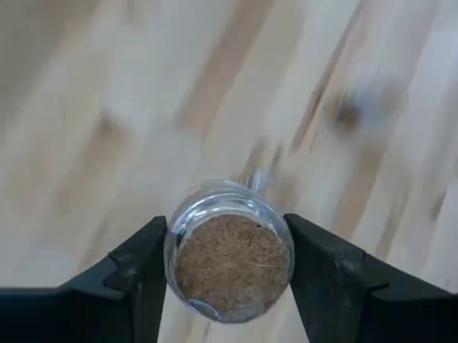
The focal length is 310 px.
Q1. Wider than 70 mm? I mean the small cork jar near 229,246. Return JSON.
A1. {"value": false}

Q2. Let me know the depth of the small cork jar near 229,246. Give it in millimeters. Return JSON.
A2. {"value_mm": 84}

